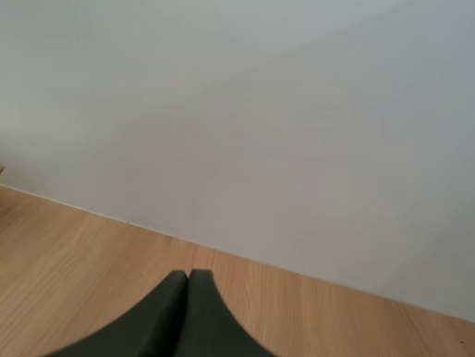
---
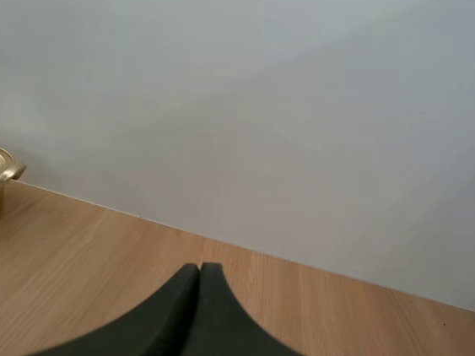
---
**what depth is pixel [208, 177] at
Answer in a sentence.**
The distance between the lens and pixel [208, 177] is 52.0 cm.

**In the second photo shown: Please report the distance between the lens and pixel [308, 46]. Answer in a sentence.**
Pixel [308, 46] appears at a camera distance of 42.5 cm.

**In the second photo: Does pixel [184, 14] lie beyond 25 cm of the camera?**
Yep

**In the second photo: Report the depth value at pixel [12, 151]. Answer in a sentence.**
The picture puts pixel [12, 151] at a depth of 55.7 cm.

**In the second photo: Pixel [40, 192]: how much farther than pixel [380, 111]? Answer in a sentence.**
The distance from the camera to pixel [40, 192] exceeds that to pixel [380, 111] by 12.2 cm.

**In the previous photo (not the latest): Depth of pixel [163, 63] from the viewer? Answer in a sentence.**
Pixel [163, 63] lies at roughly 46.1 cm from the camera.

